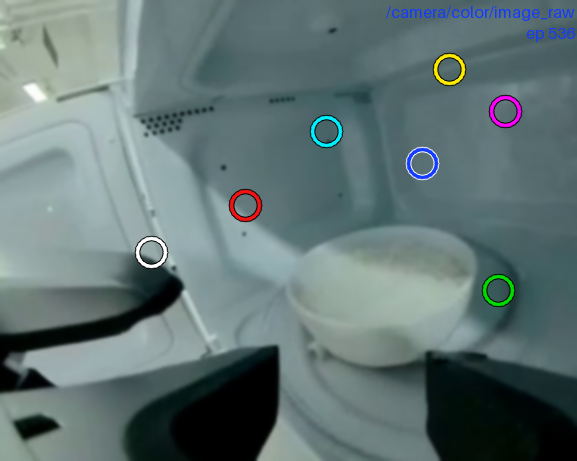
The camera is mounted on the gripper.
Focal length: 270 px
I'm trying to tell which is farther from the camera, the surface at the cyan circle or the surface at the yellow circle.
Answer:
the surface at the cyan circle
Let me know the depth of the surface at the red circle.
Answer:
around 25.2 centimeters
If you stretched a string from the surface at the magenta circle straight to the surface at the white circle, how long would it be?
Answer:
around 31.9 centimeters
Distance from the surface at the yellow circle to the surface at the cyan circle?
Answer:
around 14.2 centimeters
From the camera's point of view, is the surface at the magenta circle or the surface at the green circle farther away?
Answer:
the surface at the magenta circle
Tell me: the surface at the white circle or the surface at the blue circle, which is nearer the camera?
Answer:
the surface at the white circle
